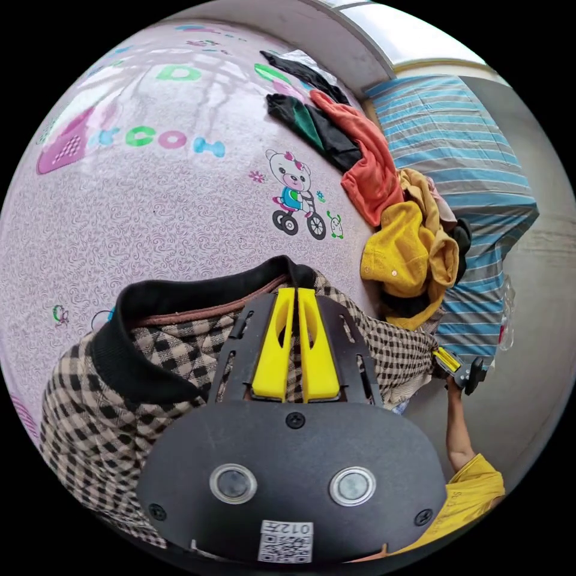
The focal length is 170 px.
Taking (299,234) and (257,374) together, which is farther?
(299,234)

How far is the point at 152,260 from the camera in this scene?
0.13 metres

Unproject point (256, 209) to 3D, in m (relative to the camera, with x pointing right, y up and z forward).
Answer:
(-0.046, 0.116, 0.213)

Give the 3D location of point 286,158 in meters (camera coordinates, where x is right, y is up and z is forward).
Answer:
(-0.006, 0.246, 0.249)

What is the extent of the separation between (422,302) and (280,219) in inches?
17.34

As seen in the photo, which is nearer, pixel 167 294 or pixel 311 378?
pixel 311 378

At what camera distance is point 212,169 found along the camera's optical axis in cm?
16.8

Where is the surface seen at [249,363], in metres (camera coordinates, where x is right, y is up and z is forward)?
(-0.019, -0.032, 0.071)

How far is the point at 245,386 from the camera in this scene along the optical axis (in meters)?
0.06

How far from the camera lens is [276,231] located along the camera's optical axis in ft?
0.77

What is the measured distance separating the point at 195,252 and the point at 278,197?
0.502 ft

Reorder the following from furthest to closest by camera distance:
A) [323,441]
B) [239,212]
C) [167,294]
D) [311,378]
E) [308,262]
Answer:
[308,262] → [239,212] → [167,294] → [311,378] → [323,441]

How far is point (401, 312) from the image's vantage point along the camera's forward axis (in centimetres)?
43.2

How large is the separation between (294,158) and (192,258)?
10.62 inches

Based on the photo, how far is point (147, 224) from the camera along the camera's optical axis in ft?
0.41

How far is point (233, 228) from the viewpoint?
19.2 centimetres

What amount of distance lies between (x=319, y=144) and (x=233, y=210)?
11.66 inches

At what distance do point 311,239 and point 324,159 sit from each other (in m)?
0.23

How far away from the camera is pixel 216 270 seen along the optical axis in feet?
0.59

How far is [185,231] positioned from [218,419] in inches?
7.02

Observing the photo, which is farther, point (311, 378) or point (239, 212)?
point (239, 212)

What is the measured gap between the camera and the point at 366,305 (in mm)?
422

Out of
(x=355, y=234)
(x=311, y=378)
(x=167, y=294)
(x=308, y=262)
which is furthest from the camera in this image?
(x=355, y=234)
